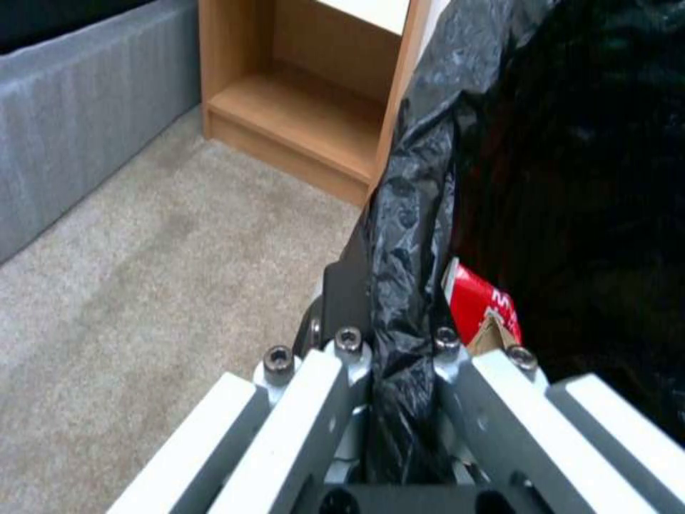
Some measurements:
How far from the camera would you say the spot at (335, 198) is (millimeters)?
737 millimeters or so.
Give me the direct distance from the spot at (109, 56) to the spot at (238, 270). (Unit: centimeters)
Around 33.6 centimeters, point to point.
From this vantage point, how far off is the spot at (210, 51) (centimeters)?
About 68.5 centimeters.
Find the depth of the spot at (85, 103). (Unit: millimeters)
Roughly 540 millimeters.
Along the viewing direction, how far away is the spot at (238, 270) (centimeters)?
Roughly 57.1 centimeters from the viewpoint.
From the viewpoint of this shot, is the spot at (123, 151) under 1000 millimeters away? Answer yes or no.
Yes
